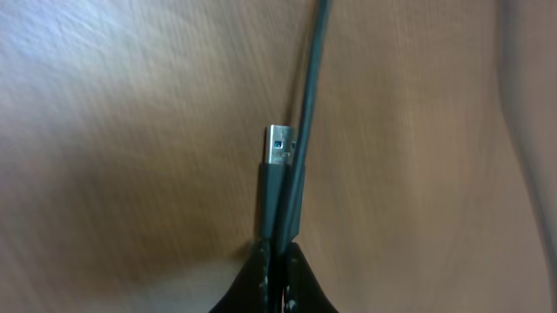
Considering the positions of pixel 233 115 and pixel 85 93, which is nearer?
pixel 85 93

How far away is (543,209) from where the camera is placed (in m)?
0.255

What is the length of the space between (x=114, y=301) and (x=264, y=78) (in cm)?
8.5

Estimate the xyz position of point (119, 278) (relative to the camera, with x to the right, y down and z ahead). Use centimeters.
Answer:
(-4.8, 3.6, 8.3)

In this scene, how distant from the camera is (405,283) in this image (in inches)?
6.34

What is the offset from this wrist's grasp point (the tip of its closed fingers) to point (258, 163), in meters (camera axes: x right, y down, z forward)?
(-0.006, -0.032, 0.005)

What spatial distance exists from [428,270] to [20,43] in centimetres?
20.9

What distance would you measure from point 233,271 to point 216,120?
0.055 m

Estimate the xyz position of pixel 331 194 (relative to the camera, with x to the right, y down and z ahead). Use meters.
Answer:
(0.022, 0.016, 0.122)

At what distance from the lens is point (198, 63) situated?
87mm

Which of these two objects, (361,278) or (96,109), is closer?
(96,109)

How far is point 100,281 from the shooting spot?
0.081 m

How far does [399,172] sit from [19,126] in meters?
0.147

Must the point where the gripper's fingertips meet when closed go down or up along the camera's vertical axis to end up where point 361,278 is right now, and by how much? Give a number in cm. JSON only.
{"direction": "down", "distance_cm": 2.7}

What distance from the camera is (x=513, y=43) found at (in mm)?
187

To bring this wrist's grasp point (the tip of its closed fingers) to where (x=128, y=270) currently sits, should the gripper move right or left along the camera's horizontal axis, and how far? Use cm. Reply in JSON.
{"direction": "left", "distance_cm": 4.4}

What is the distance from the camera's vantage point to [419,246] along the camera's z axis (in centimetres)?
16.3

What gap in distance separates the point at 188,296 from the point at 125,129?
0.059 m

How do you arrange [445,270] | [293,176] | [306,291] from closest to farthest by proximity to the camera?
[306,291] < [293,176] < [445,270]

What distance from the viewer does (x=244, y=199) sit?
100 mm

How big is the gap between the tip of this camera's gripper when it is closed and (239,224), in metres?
0.017

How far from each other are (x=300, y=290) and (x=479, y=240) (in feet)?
0.659

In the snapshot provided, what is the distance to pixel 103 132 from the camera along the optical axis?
77 mm

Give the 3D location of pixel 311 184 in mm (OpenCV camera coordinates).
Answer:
(13, 11, 115)

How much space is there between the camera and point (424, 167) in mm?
155

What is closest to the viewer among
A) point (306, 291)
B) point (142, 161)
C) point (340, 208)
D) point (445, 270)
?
point (306, 291)

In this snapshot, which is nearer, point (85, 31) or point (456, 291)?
point (85, 31)
